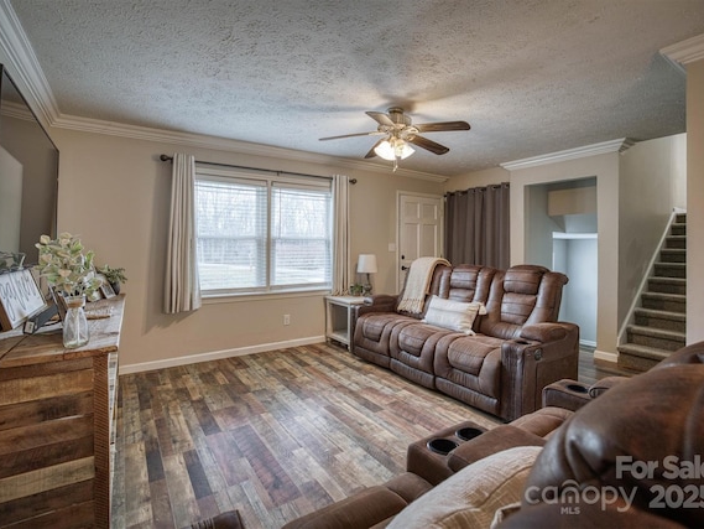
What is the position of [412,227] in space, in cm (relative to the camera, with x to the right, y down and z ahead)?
(94, -58, 556)

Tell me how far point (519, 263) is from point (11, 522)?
508 cm

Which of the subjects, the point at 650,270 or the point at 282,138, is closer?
the point at 282,138

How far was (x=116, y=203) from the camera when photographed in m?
3.45

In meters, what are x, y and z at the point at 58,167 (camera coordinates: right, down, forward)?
(-2.55, -0.84, 3.08)

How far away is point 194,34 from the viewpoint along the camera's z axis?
1.99m

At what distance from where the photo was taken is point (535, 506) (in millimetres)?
417

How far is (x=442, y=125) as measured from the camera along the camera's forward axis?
2.76 metres

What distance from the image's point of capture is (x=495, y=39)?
2.03m

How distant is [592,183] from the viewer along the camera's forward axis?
465cm

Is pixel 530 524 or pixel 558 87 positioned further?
pixel 558 87

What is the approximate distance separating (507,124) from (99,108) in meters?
3.66

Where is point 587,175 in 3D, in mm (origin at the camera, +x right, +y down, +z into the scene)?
(2773, -1051, 4254)

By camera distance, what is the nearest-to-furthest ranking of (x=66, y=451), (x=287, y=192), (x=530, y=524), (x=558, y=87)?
(x=530, y=524), (x=66, y=451), (x=558, y=87), (x=287, y=192)

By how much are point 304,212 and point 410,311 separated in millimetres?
1819

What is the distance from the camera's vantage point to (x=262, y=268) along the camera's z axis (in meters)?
4.32

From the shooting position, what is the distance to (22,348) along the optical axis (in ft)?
4.61

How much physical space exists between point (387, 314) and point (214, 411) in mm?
2116

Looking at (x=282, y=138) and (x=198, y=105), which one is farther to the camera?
(x=282, y=138)

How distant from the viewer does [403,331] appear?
346 centimetres

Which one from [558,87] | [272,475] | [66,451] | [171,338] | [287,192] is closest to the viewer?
[66,451]

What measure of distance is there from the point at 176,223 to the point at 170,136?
2.97 feet

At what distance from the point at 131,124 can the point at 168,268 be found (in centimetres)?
142
